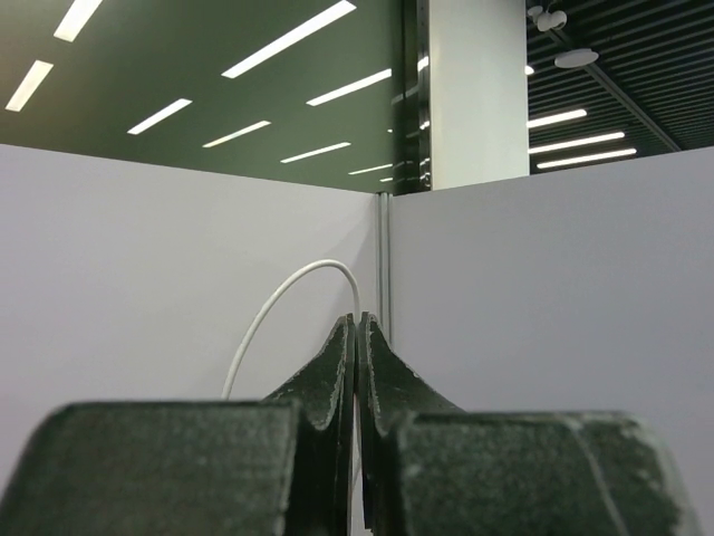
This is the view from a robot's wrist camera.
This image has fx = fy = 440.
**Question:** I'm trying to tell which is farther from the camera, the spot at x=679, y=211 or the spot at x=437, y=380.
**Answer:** The spot at x=437, y=380

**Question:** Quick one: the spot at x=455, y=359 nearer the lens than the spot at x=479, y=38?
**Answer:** Yes

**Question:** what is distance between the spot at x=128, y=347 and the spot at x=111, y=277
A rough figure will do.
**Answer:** 112 mm

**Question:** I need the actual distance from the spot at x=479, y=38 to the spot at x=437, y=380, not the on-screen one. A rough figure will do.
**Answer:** 1134 mm

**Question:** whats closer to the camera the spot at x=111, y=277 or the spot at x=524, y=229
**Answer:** The spot at x=111, y=277

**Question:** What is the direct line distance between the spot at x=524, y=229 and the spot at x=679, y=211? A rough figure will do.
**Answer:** 247 mm

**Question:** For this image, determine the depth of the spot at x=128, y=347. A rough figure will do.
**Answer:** 670 mm

